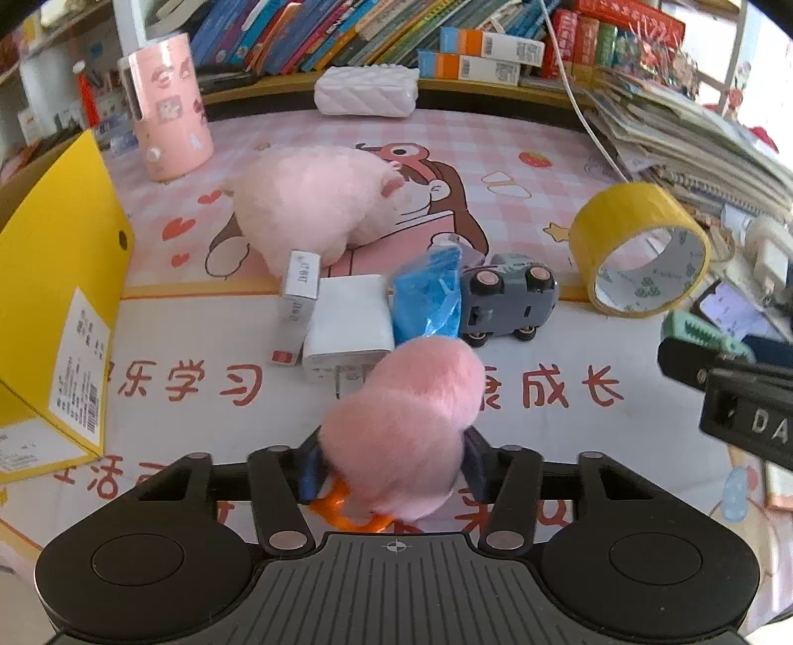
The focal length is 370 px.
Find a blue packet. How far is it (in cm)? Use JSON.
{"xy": [430, 298], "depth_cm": 16.6}
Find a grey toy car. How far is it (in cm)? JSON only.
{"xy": [506, 298], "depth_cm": 17.4}
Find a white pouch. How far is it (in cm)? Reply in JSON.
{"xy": [367, 92], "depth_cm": 35.6}
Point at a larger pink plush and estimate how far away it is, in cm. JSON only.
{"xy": [312, 204], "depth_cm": 18.4}
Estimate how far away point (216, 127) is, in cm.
41.4
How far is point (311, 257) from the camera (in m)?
0.162
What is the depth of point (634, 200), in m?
0.165
